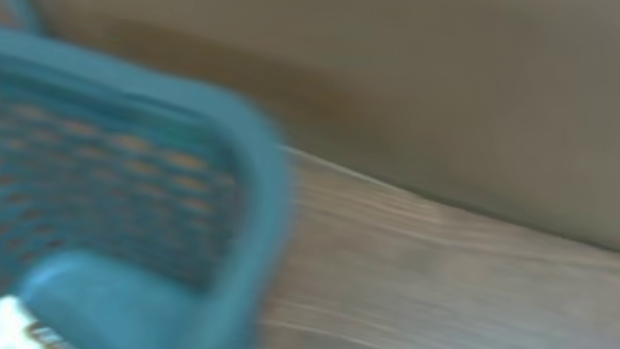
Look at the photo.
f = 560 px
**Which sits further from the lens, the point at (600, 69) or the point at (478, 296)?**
The point at (478, 296).

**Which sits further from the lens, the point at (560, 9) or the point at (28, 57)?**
The point at (560, 9).

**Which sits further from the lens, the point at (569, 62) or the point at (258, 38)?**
The point at (258, 38).

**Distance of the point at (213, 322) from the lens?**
Approx. 227 millimeters.

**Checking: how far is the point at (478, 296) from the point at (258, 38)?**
Approx. 312 millimeters.

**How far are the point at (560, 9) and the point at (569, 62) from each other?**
Approx. 45 millimeters.

